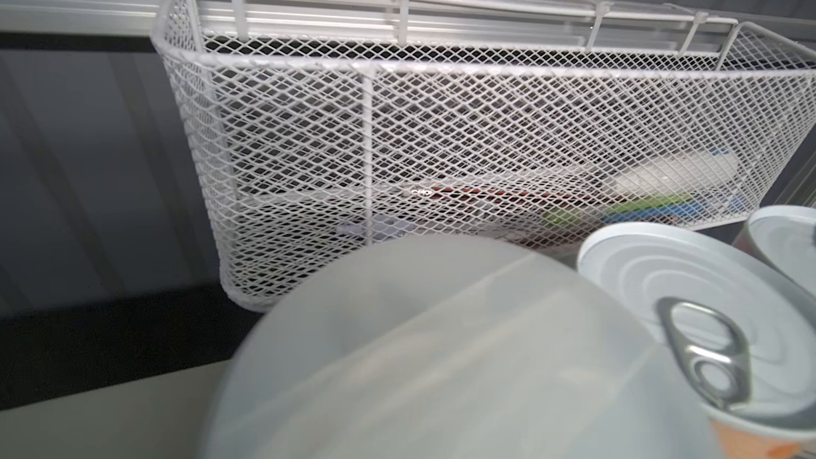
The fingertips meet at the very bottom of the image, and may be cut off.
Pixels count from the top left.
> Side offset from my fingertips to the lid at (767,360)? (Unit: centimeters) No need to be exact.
The lateral shift required before the jaws line up with the lid at (767,360) is 9 cm to the right.
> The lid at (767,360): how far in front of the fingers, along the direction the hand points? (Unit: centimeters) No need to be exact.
The remaining forward travel before the fingers are even with the lid at (767,360) is 1 cm.
